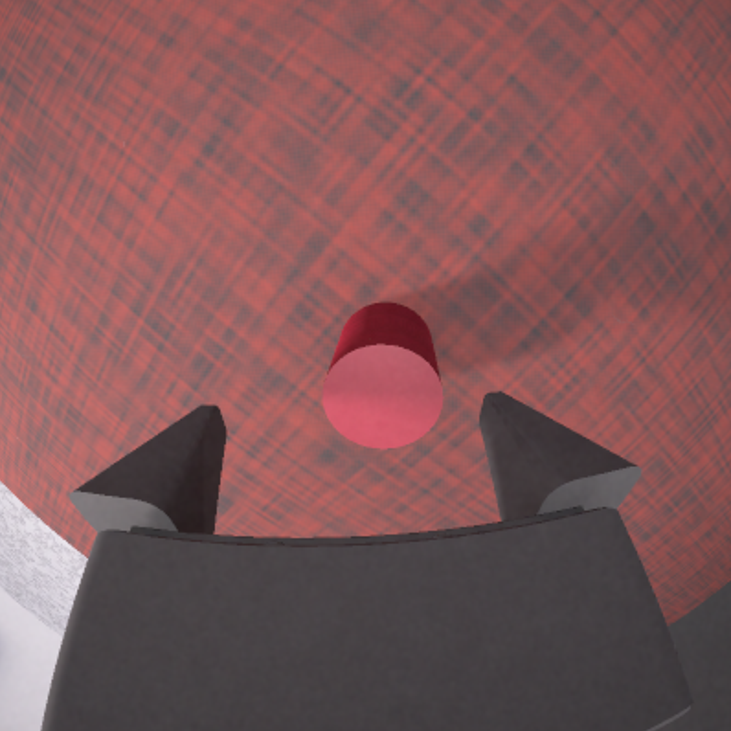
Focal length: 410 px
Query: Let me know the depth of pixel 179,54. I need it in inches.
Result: 5 inches.
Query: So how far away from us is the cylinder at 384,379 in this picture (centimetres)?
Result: 14 centimetres.
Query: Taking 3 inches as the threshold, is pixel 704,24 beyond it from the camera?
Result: Yes.
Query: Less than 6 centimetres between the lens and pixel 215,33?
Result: No.
